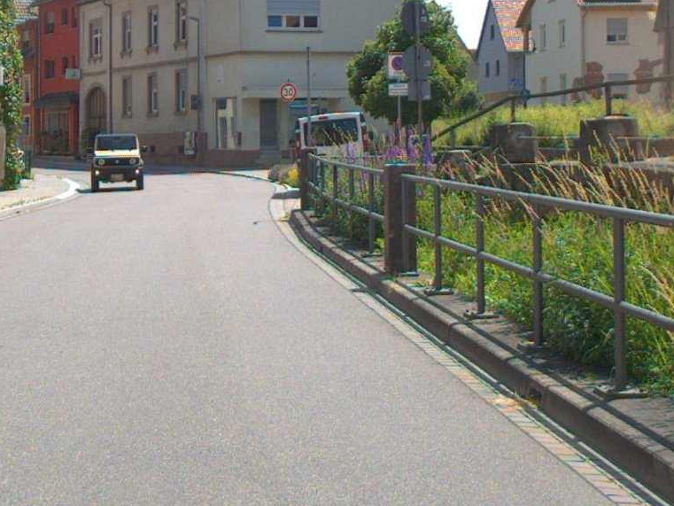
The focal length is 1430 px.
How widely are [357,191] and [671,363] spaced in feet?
35.1

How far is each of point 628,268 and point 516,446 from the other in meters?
1.37

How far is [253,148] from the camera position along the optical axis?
62.7 metres

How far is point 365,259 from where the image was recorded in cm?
1679

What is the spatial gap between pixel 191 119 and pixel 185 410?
195ft

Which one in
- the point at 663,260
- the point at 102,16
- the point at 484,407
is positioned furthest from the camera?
the point at 102,16

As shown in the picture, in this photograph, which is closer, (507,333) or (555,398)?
(555,398)

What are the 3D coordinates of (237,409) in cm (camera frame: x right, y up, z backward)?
(-56, -84, -813)

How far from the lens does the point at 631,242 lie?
9191mm

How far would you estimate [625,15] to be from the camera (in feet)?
263

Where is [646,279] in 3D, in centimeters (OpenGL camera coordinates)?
(190, -15, -920)

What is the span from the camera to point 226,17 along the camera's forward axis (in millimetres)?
63272

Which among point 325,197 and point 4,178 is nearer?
point 325,197

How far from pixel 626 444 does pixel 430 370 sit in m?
2.39

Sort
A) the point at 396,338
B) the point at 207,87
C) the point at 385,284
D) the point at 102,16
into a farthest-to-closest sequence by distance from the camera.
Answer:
the point at 102,16
the point at 207,87
the point at 385,284
the point at 396,338

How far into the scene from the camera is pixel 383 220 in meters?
18.8

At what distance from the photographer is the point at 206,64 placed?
6532cm

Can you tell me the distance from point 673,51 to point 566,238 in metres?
59.9

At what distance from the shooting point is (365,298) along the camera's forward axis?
45.7 feet

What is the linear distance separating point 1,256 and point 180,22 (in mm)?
50897

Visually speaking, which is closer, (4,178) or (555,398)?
(555,398)

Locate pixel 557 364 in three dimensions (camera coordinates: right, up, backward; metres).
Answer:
(1.38, -0.67, -9.38)

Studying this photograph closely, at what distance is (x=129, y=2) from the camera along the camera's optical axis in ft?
239
